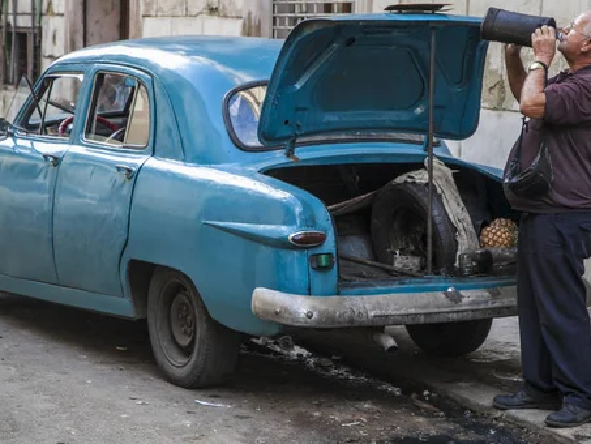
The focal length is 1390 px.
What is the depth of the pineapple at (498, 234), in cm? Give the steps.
Opposite edges: (480, 233), (517, 233)
Physical size ≈ 18.9 cm
Apparent size = 517 - 480 = 37 px
Depth = focal length * physical size / apparent size = 1390 * 18.9 / 37 = 710.0 cm
